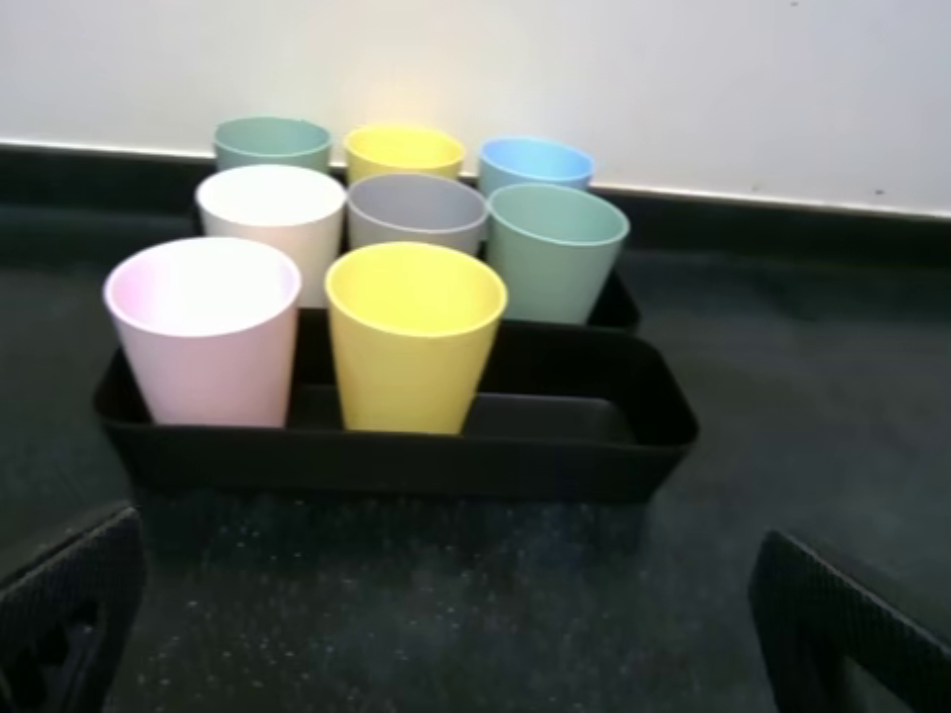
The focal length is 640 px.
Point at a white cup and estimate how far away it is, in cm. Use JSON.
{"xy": [272, 204], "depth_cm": 35.3}
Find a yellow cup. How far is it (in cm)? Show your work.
Pixel: (417, 296)
Endpoints: (410, 429), (418, 243)
Span in the image = √((418 − 410)² + (429 − 243)²) = 186 px
Real span ≈ 8.7 cm
Depth = focal length × real span ÷ span in the image = 640 × 8.7 ÷ 186 = 29.9 cm
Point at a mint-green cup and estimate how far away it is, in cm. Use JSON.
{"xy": [567, 224], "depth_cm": 38.1}
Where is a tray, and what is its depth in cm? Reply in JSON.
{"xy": [549, 412], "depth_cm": 35.1}
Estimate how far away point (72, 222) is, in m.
0.483
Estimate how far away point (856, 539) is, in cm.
30.0
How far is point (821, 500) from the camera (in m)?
0.319
